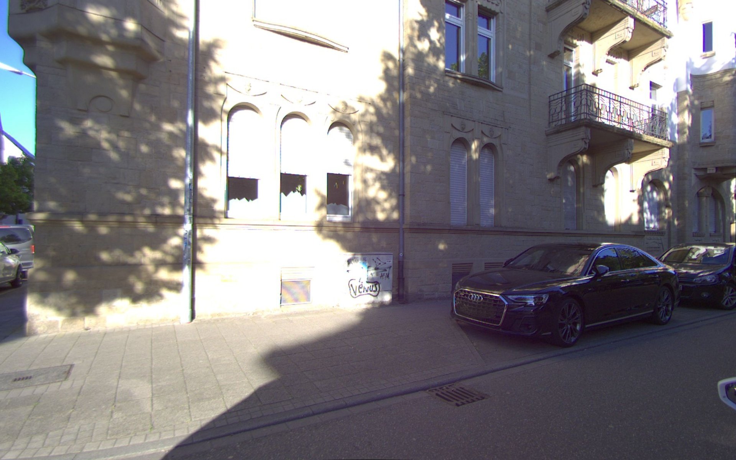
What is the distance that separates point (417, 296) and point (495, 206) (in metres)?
3.42

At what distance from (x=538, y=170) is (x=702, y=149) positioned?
408 inches

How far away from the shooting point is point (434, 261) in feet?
29.0

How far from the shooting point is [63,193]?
18.6 ft

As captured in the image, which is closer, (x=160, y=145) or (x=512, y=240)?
(x=160, y=145)

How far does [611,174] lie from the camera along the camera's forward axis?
43.1 feet

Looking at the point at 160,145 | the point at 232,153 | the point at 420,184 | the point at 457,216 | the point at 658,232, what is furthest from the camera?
the point at 658,232

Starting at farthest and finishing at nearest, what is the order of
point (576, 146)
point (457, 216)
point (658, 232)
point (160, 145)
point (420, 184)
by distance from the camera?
point (658, 232) → point (576, 146) → point (457, 216) → point (420, 184) → point (160, 145)

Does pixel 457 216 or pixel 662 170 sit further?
pixel 662 170

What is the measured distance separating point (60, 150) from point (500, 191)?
9270mm

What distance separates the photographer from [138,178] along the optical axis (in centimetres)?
619

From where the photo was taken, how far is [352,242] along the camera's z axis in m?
8.15

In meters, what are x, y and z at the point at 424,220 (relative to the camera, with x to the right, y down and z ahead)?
(1.24, -0.27, 8.75)

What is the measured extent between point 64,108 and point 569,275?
320 inches

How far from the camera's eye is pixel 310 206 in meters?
7.77

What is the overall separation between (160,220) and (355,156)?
3982mm

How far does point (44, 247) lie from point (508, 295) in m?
6.88

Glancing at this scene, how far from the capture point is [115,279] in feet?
19.4

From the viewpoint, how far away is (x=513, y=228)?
10196 mm

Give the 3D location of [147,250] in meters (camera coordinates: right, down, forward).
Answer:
(-3.70, 0.28, 6.25)

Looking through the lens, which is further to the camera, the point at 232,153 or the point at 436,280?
the point at 436,280

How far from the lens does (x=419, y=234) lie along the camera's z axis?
28.5ft

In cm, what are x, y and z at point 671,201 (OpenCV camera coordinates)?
(1254, -126, 1577)
